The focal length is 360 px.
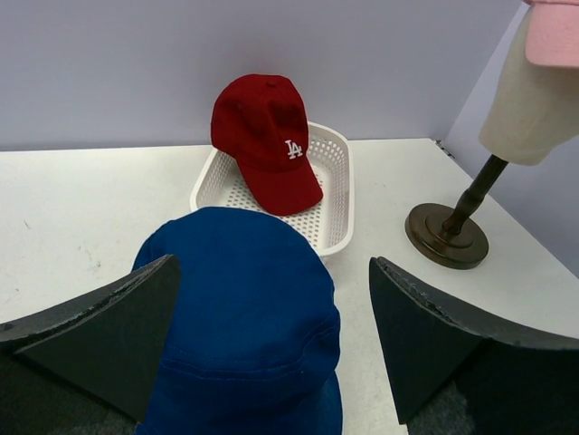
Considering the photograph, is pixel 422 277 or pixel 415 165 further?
pixel 415 165

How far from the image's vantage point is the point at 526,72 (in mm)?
411

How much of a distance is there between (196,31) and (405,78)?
47.2cm

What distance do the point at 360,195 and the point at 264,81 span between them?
0.29m

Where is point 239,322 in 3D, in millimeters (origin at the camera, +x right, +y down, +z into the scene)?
(-29, 61, 217)

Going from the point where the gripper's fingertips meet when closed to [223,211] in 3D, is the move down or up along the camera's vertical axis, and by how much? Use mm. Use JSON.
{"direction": "up", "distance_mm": 25}

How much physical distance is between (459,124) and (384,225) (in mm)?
471

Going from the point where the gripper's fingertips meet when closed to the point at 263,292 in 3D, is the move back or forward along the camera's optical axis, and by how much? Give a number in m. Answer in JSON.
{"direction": "forward", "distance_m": 0.087}

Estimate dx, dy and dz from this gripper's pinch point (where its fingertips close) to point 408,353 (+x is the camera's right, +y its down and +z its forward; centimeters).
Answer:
(4.0, 2.1, -4.7)

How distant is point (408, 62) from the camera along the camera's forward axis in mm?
774

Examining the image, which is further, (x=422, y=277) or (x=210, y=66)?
(x=210, y=66)

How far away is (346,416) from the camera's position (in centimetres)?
41.2

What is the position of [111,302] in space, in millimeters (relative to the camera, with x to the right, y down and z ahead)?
(-46, 21, 93)

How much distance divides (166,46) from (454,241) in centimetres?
60.4

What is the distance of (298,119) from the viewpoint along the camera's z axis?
24.05 inches

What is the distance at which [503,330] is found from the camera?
2.91 inches

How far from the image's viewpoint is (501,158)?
19.81 inches

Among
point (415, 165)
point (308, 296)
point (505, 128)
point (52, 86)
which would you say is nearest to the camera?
point (308, 296)

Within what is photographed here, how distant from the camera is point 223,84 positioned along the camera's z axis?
0.67 m

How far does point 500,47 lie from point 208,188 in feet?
2.47

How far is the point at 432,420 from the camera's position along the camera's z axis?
0.280 ft

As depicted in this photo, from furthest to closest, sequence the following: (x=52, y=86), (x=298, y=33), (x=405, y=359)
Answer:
(x=298, y=33) > (x=52, y=86) > (x=405, y=359)

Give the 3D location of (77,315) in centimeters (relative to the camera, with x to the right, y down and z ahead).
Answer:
(-4.9, 2.2, 8.3)

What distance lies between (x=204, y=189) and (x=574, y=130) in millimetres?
482

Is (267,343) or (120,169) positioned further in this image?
(120,169)

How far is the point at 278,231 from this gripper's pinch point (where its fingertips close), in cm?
13.6

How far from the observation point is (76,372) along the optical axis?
7.7 cm
